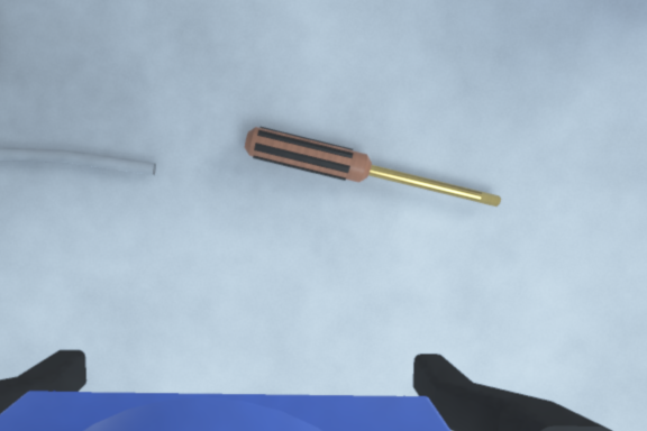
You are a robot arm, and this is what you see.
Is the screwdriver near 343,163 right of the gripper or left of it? right
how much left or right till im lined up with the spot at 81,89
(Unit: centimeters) left: 8.8 centimeters
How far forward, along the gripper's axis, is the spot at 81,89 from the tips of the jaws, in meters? 0.108 meters
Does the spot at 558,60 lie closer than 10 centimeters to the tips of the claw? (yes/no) no
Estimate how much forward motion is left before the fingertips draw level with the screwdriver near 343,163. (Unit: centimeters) 9.4 centimeters
